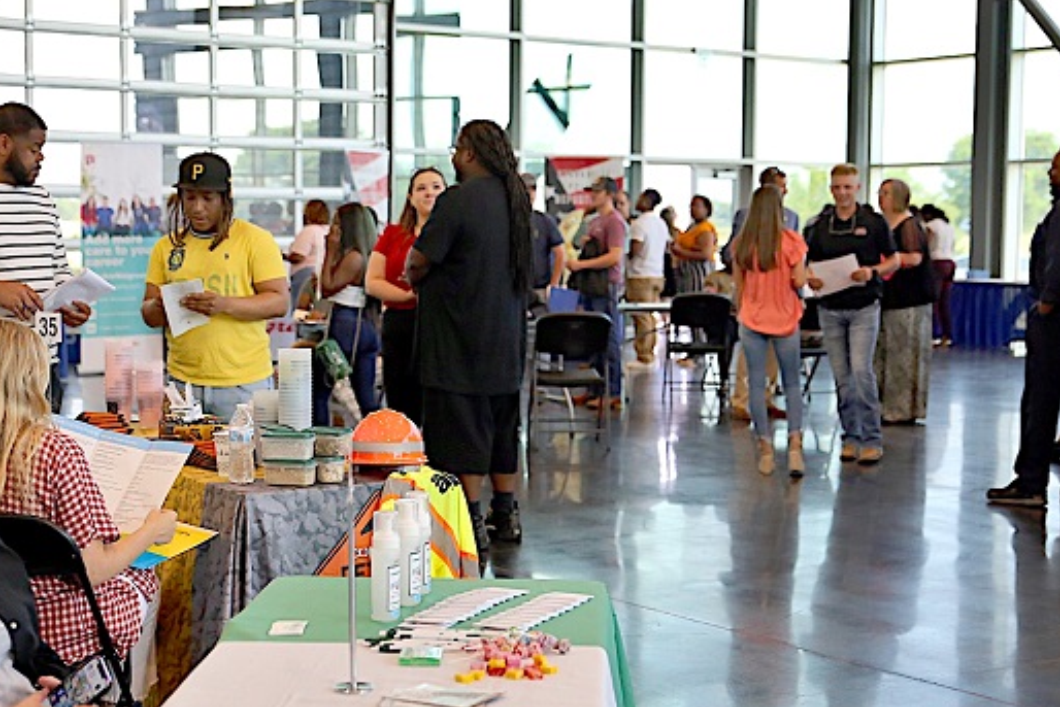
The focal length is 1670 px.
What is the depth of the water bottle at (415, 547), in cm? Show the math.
Opposite edges: (409, 491), (422, 598)
Actual size ~ 17.1 cm
Apparent size = sqrt((422 - 409)**2 + (598 - 491)**2) = 108 px
Distance from the camera = focal length * actual size / apparent size = 1670 * 17.1 / 108 = 264.4 cm
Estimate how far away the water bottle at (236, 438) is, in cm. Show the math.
Opposite edges: (237, 404), (239, 484)
Actual size ~ 19.1 cm
Apparent size = sqrt((239 - 237)**2 + (484 - 404)**2) = 80 px
Distance from the camera = focal length * actual size / apparent size = 1670 * 19.1 / 80 = 398.7 cm
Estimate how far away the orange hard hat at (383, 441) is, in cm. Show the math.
Opposite edges: (351, 438), (423, 438)
Actual size ~ 16.5 cm
Apparent size = 423 - 351 = 72 px
Distance from the camera = focal length * actual size / apparent size = 1670 * 16.5 / 72 = 382.7 cm
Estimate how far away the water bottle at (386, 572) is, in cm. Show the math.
Opposite edges: (386, 509), (386, 622)
Actual size ~ 17.0 cm
Apparent size = 622 - 509 = 113 px
Distance from the camera = focal length * actual size / apparent size = 1670 * 17.0 / 113 = 251.2 cm
